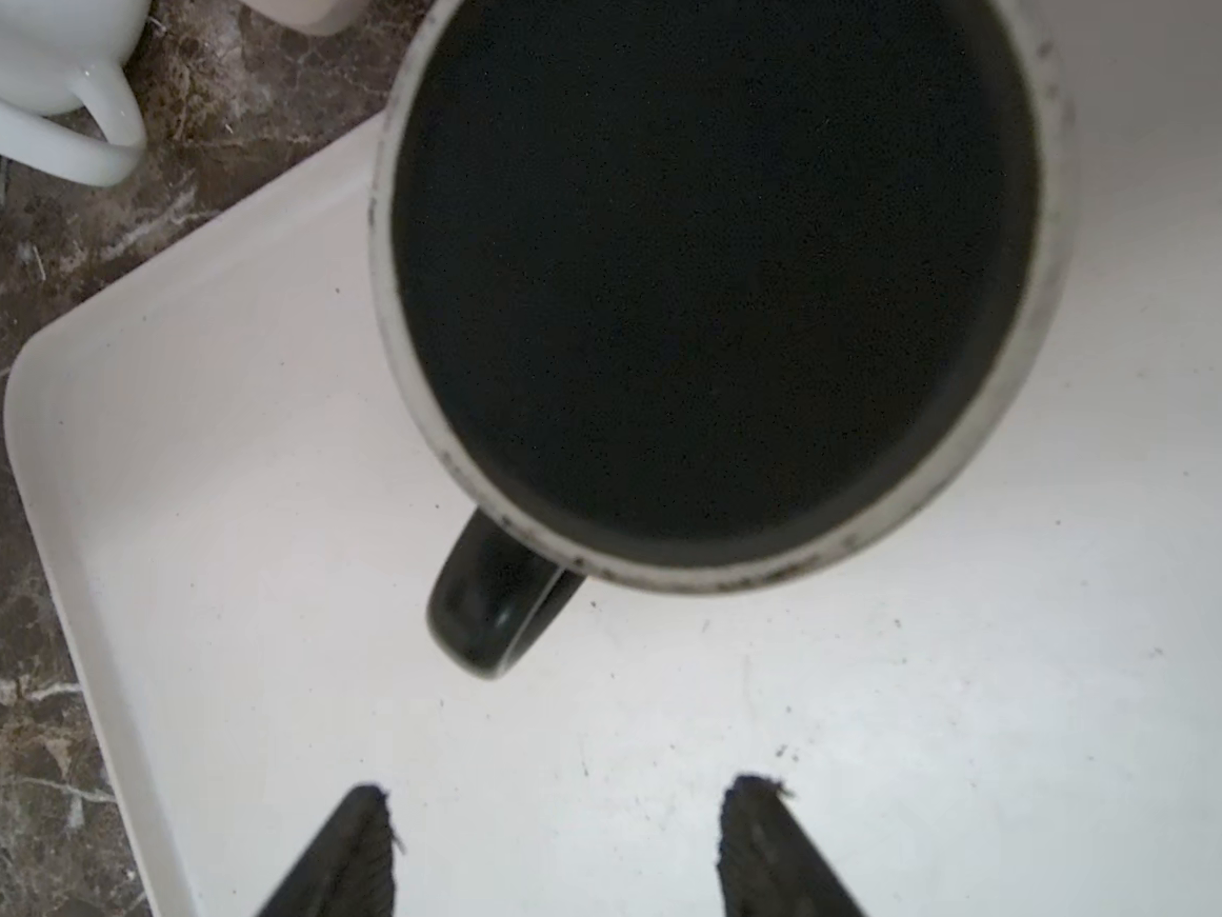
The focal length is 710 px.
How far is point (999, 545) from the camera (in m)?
0.156
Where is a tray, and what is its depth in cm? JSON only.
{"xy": [1190, 662], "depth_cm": 14.5}
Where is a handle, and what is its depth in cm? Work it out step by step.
Location: (496, 601)
Endpoints: (441, 569), (541, 634)
Size in pixels = sqrt((541 - 441)^2 + (634 - 569)^2) = 119 px
Actual size ≈ 1.9 cm
Depth = focal length * actual size / size in pixels = 710 * 1.9 / 119 = 11.3 cm
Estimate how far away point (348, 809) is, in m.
0.086
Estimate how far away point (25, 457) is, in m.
0.251
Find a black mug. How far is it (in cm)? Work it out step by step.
Location: (715, 210)
Endpoints: (373, 286), (1061, 173)
Size in pixels = sqrt((1061 - 373)^2 + (286 - 173)^2) = 697 px
Actual size ≈ 7.7 cm
Depth = focal length * actual size / size in pixels = 710 * 7.7 / 697 = 7.8 cm
